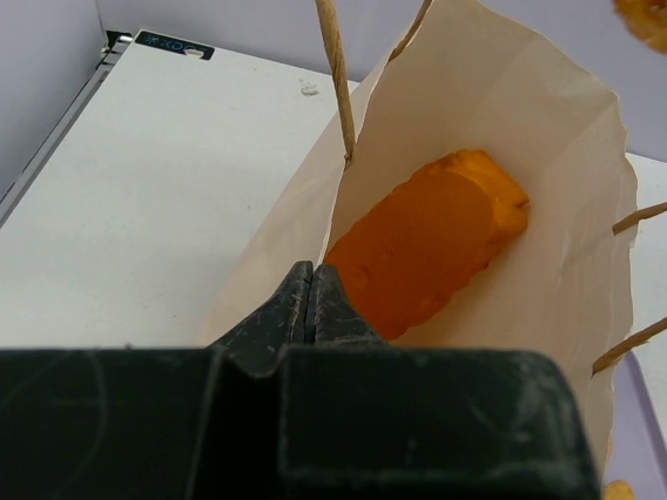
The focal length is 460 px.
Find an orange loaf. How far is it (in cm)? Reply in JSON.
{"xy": [444, 223], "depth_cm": 30.2}
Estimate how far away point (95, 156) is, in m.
0.526
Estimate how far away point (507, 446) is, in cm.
3.1
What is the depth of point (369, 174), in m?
0.328
